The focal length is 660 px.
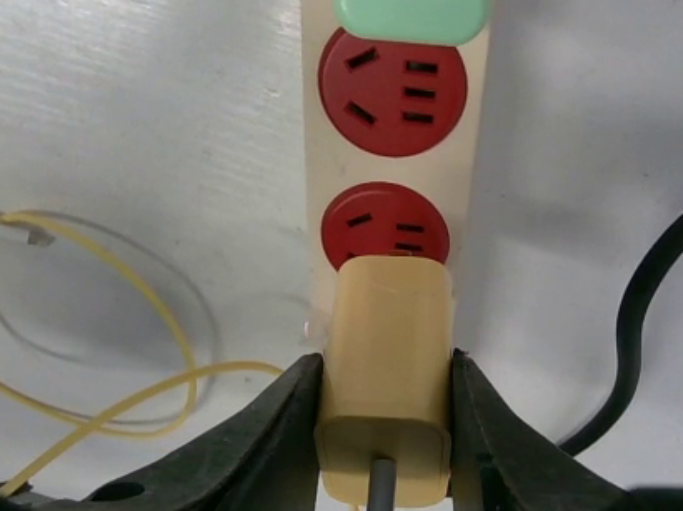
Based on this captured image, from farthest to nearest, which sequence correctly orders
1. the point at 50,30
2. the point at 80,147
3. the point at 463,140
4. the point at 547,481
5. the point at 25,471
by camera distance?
the point at 25,471
the point at 80,147
the point at 50,30
the point at 463,140
the point at 547,481

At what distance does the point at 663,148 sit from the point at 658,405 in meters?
0.107

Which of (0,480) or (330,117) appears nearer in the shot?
(330,117)

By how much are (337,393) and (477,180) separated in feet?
0.336

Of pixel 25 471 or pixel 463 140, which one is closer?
pixel 463 140

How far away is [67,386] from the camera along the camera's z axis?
30.4 centimetres

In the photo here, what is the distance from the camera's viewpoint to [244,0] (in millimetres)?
189

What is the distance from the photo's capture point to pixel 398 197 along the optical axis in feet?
0.582

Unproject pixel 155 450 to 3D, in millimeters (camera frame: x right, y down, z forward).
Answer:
(-88, 93, 318)

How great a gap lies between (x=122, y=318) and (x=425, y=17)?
204mm

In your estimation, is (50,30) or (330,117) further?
(50,30)

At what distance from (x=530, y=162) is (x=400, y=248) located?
1.94 inches

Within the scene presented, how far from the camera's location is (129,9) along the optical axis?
199 millimetres

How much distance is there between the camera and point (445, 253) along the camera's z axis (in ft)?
0.606

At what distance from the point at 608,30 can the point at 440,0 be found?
0.088 metres

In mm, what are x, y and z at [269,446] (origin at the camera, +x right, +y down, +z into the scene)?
(-10, 27, 93)

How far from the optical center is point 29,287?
27.3cm

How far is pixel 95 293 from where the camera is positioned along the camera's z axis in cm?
26.7

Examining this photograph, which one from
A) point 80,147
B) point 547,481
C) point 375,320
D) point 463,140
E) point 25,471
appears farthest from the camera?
point 25,471

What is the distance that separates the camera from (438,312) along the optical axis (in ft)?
0.450

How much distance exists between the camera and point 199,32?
0.198 metres

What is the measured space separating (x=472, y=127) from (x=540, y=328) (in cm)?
9.6

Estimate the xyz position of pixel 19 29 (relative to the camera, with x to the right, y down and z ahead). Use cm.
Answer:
(-9.7, -6.8, 21.1)
